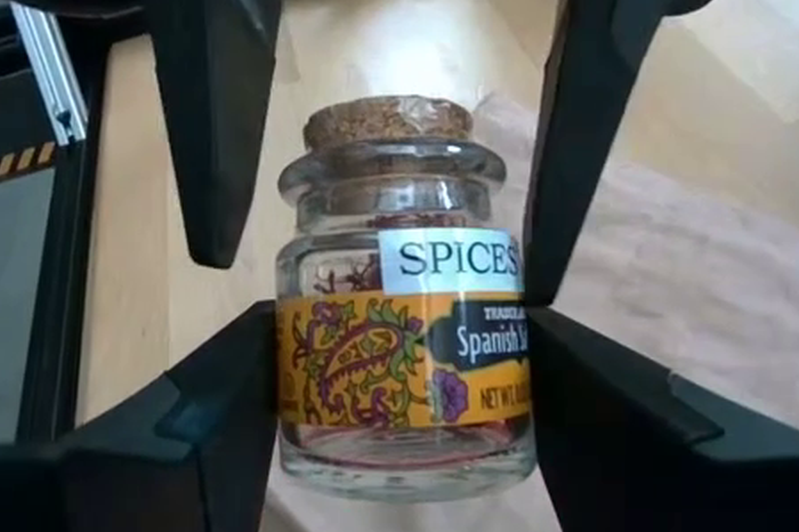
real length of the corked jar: 0.06 m
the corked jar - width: 0.04 m
